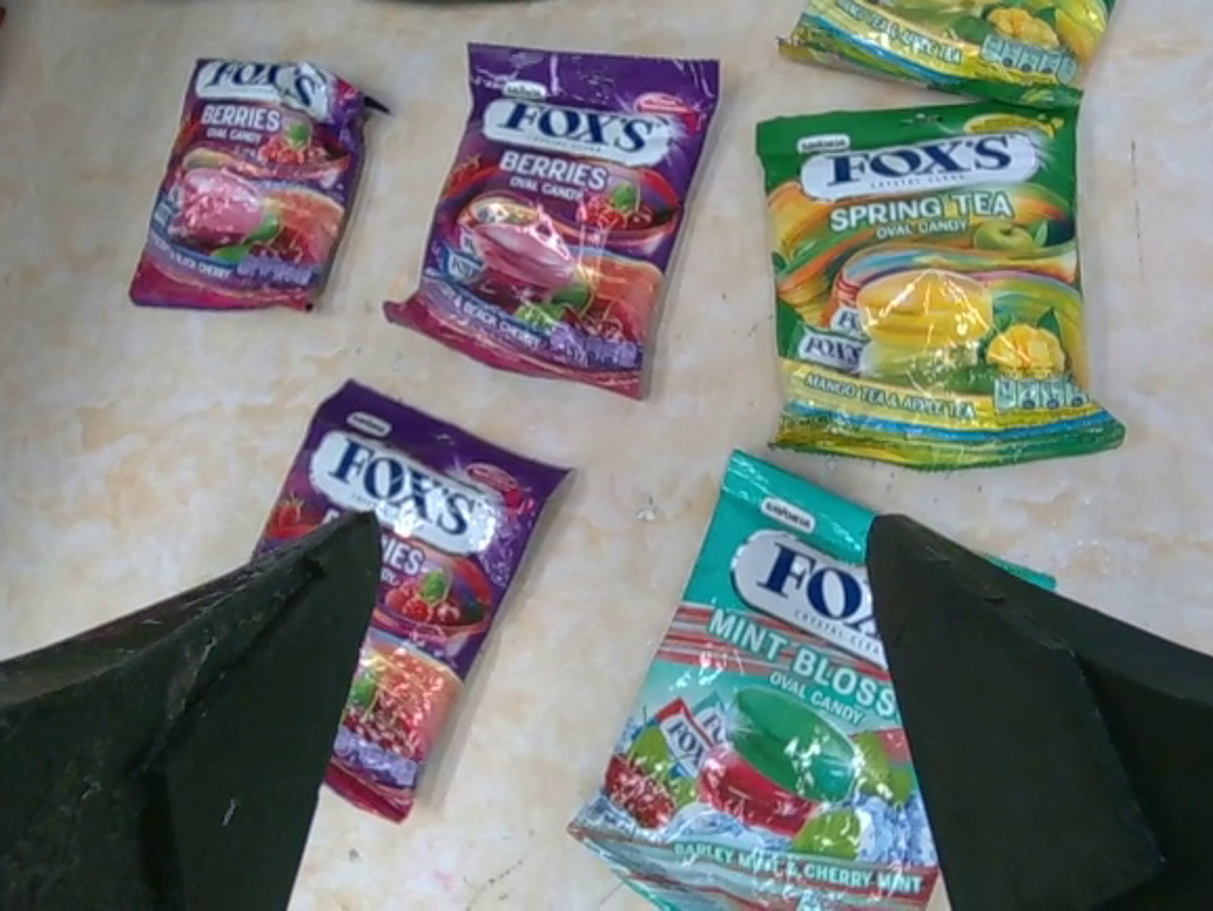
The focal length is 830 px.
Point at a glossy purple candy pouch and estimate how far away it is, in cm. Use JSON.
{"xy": [259, 181], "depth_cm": 43.8}
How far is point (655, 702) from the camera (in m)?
0.33
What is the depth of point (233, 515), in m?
0.42
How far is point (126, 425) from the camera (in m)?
0.46
